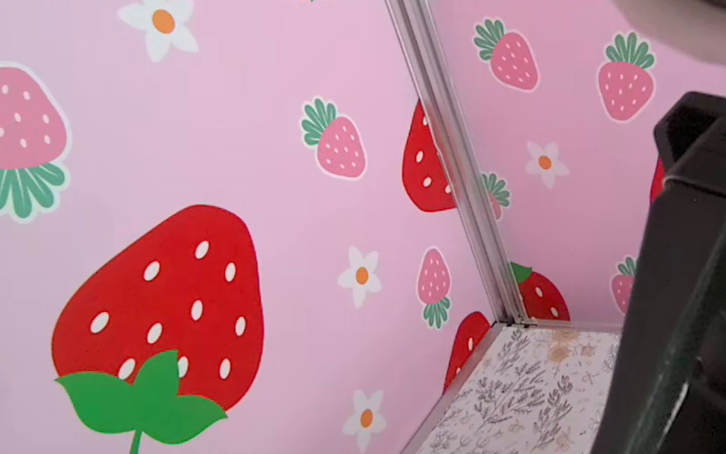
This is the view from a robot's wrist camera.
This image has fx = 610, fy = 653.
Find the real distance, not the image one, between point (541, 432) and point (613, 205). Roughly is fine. 11 in.
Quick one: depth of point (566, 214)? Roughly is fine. 30 in.
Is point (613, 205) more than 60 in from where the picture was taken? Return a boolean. False
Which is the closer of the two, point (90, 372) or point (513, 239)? Point (90, 372).
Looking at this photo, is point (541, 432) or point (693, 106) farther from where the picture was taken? Point (541, 432).
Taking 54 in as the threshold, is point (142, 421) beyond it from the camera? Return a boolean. False
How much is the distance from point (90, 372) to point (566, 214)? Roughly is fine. 21 in.
